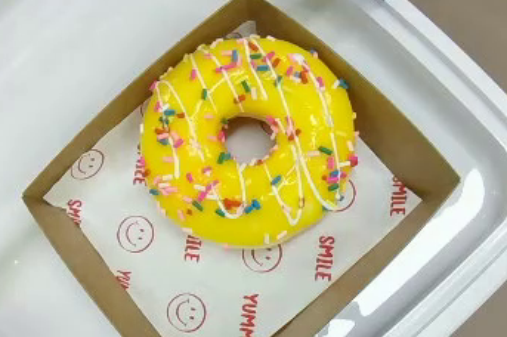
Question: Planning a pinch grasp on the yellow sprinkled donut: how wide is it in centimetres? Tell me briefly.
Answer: About 8.9 centimeters, judging by the image.

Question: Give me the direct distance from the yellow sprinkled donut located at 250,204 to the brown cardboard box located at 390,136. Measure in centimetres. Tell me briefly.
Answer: Roughly 7.1 centimeters in a straight line.

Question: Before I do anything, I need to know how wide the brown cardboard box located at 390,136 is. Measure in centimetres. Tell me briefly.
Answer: Looks like 15.1 centimeters.

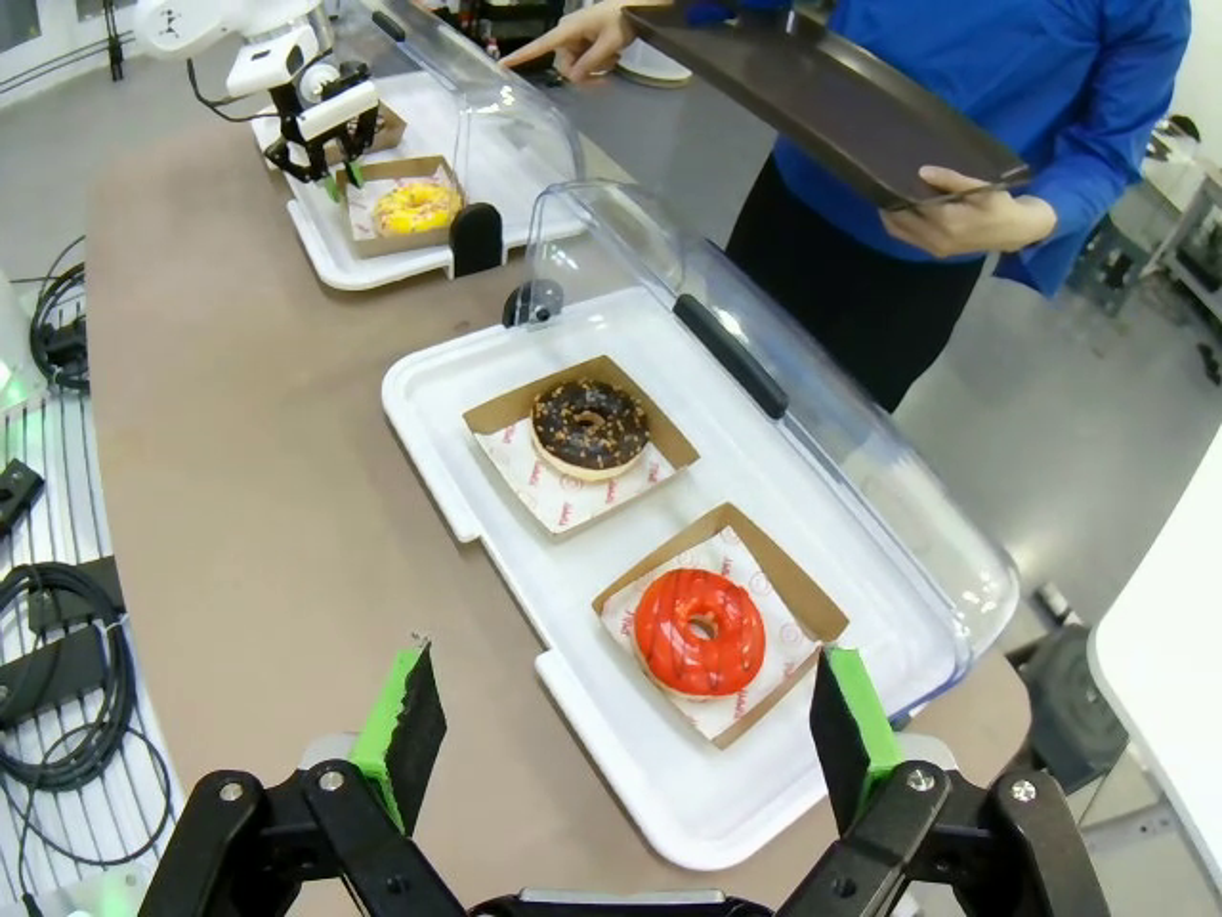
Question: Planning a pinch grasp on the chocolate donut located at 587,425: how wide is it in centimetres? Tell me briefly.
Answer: About 9.0 centimeters, judging by the image.

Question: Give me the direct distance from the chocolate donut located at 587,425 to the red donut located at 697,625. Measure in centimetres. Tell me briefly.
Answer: Roughly 18.1 centimeters in a straight line.

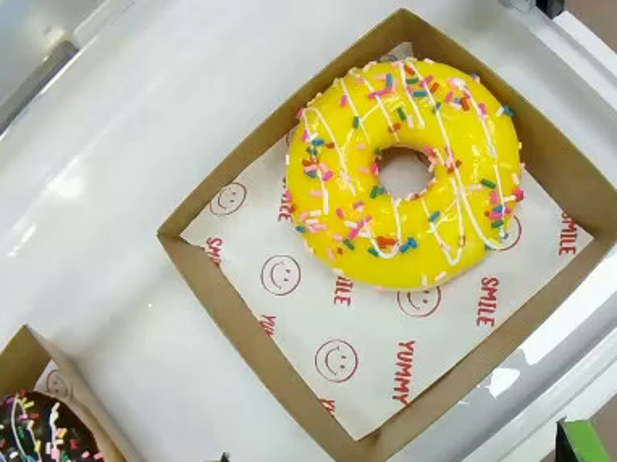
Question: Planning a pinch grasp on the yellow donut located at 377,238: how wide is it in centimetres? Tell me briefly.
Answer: About 8.8 centimeters, judging by the image.

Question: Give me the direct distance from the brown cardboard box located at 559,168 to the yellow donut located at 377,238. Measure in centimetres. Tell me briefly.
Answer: Roughly 7.9 centimeters in a straight line.

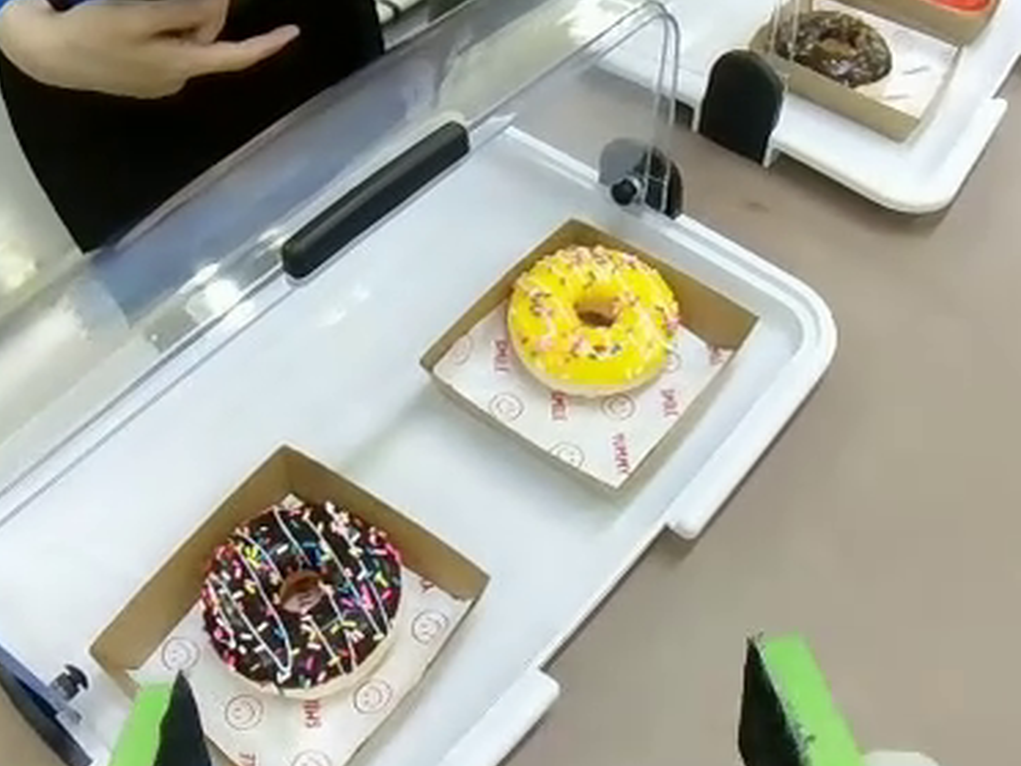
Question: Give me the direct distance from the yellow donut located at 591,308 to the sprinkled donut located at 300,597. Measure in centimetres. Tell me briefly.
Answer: Roughly 23.3 centimeters in a straight line.

